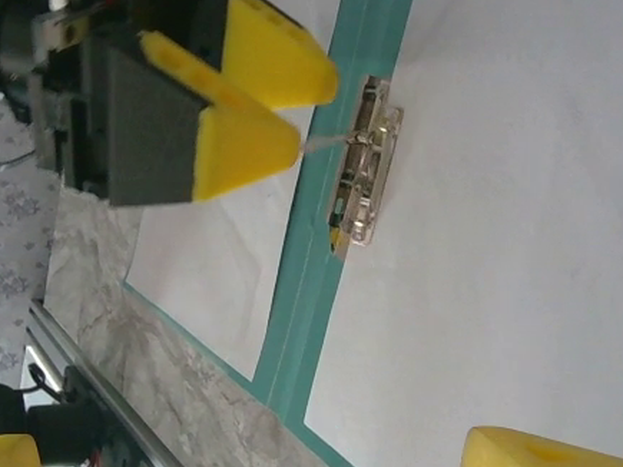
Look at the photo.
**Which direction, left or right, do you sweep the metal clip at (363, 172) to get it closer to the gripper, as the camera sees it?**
Left

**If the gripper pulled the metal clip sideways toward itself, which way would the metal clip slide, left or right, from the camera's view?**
Left

